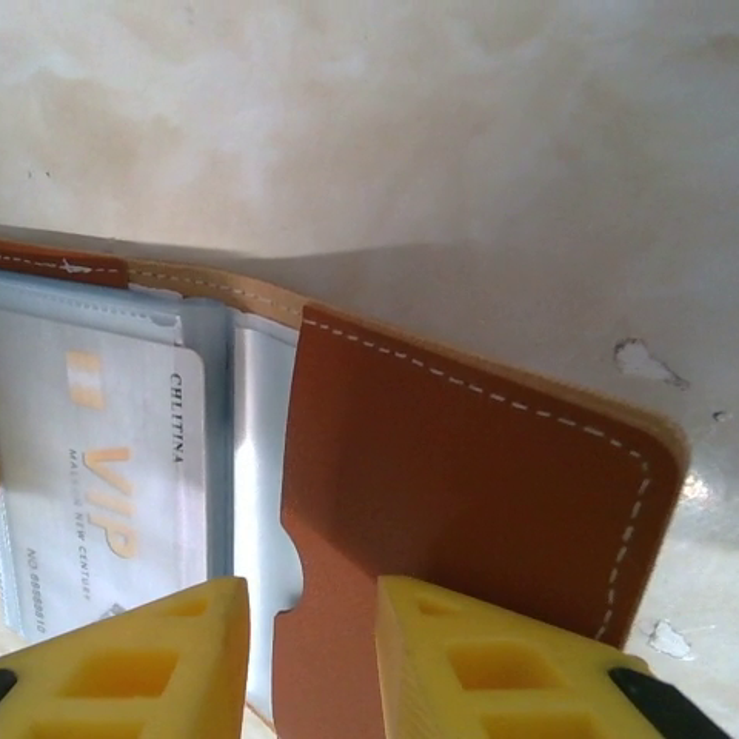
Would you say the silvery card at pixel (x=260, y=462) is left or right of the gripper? Left.
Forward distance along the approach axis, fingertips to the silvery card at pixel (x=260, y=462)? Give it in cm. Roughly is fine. 3 centimetres.
